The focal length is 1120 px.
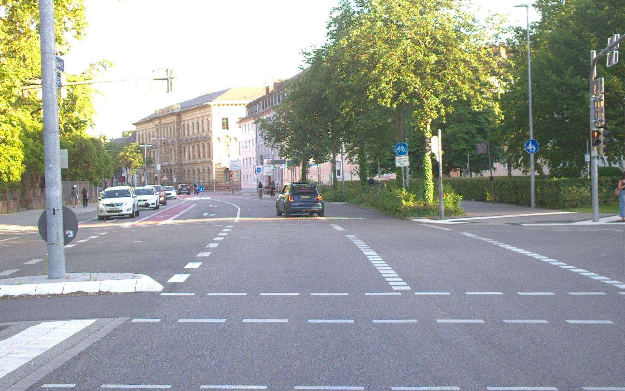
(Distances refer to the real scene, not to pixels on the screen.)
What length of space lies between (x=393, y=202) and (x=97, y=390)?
142 ft

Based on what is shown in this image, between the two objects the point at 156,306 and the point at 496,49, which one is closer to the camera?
the point at 156,306

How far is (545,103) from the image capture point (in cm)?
5286

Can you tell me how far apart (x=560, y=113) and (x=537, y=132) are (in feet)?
7.92

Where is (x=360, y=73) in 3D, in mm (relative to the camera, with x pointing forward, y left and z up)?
(50175, -2273, 5291)

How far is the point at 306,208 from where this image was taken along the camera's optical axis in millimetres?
47366

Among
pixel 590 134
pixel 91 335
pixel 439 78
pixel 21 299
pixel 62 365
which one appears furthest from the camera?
pixel 590 134

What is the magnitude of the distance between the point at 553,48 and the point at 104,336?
128 feet

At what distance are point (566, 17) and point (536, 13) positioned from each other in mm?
7536

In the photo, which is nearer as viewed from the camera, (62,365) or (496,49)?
(62,365)

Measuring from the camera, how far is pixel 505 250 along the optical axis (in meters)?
23.8

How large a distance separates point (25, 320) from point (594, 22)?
38800 mm

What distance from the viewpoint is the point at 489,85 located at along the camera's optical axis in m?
44.4

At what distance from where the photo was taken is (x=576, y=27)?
47561mm

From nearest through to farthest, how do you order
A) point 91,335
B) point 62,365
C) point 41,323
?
1. point 62,365
2. point 91,335
3. point 41,323

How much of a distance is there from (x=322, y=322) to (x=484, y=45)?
105 feet

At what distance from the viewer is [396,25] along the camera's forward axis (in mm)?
45137

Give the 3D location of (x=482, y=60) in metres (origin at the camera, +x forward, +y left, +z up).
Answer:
(41.67, -6.42, 4.87)

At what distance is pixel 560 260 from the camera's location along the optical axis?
20.8 m

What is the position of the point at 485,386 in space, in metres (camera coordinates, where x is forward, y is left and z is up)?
(8.32, -1.31, -1.45)

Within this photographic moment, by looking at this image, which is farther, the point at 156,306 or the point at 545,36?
the point at 545,36

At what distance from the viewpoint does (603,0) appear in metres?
46.4

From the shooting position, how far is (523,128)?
53155 mm
